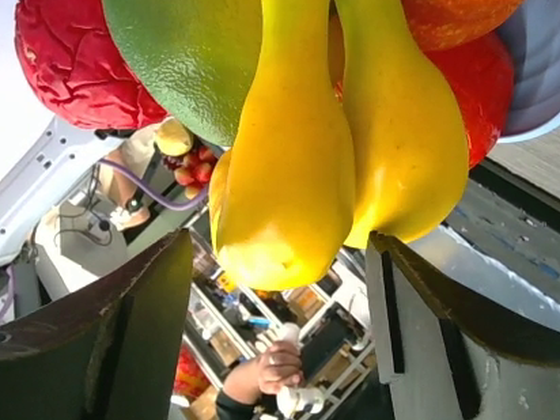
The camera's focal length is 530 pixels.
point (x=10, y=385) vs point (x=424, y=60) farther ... point (x=424, y=60)
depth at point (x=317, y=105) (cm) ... 11
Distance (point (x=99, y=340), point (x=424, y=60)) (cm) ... 9
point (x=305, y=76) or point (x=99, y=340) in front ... point (x=99, y=340)
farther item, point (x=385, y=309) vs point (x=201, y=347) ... point (x=201, y=347)
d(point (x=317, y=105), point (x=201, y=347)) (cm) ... 341
